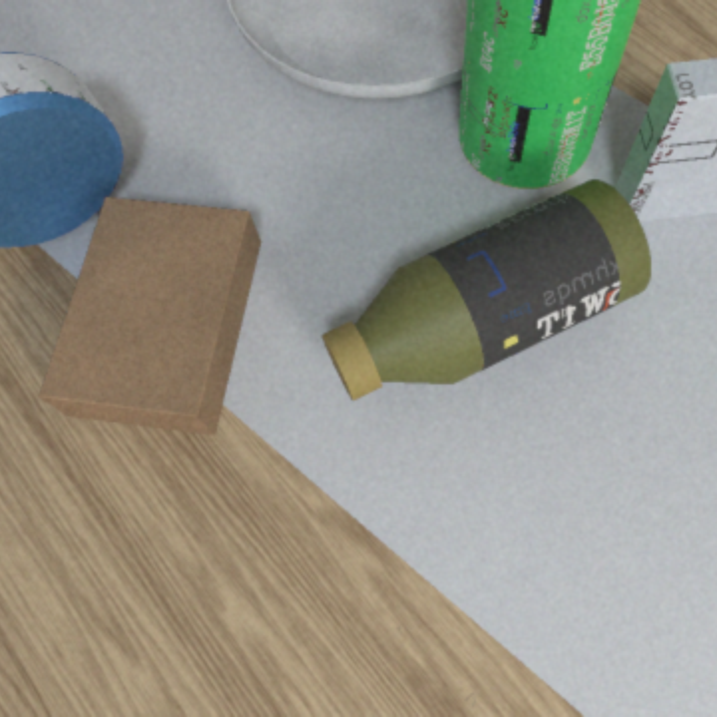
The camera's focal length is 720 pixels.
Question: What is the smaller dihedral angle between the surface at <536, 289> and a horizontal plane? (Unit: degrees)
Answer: 34

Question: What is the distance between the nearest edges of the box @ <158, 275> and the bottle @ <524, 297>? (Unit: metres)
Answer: 0.043

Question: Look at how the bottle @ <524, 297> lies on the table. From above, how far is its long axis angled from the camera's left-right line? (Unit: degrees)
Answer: 25

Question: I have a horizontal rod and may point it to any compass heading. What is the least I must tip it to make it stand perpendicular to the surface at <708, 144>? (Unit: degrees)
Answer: 0

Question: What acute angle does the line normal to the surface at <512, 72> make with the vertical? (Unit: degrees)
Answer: 90

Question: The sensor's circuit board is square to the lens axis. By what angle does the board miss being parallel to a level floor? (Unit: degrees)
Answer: 22

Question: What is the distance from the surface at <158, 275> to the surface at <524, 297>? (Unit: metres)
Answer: 0.156

